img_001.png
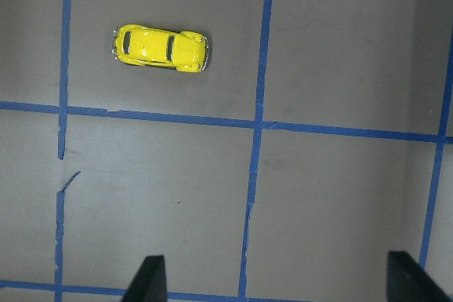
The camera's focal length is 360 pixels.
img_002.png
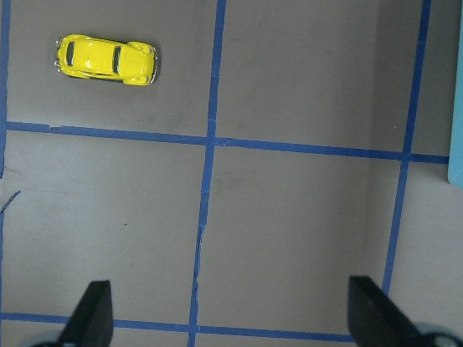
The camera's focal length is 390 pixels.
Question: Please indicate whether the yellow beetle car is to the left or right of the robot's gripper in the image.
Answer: left

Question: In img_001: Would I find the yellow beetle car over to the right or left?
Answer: left

